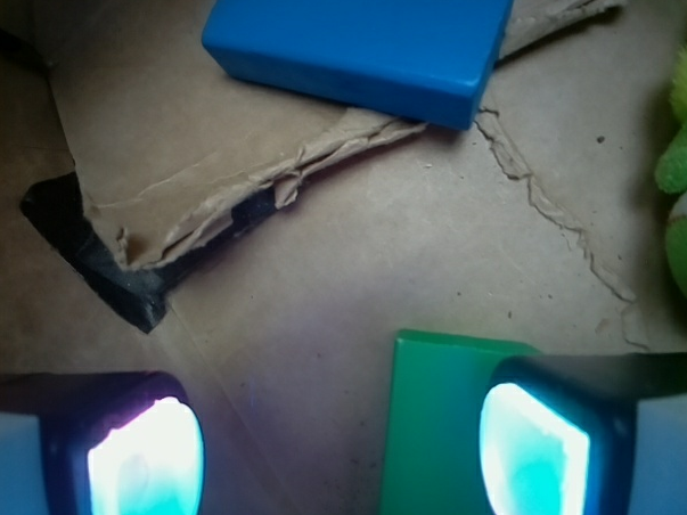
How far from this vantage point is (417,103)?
80 millimetres

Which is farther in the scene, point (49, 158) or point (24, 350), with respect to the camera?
point (49, 158)

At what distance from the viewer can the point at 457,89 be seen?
7.2cm

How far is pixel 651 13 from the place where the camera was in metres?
0.086

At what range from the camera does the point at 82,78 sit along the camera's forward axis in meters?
0.106

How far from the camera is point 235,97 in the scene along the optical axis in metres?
0.098

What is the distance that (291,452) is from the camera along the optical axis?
0.310 ft

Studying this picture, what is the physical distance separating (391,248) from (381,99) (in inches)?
1.37

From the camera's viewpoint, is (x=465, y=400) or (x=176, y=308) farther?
(x=176, y=308)

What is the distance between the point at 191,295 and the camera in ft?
0.330

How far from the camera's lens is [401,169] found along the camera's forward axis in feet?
0.311

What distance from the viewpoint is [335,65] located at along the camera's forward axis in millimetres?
79

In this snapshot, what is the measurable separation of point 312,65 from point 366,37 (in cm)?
1.3

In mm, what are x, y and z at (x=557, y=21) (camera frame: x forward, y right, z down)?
(83, 49, -54)

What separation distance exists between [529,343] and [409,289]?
0.030m

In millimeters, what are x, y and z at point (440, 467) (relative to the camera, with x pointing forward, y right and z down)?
(77, 20, 43)

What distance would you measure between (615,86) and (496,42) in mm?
39

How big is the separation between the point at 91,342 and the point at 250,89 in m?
0.078

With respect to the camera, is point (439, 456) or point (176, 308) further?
point (176, 308)

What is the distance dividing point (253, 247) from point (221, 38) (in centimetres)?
5.1

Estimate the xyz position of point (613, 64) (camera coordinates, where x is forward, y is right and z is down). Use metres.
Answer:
(0.088, 0.066, -0.047)
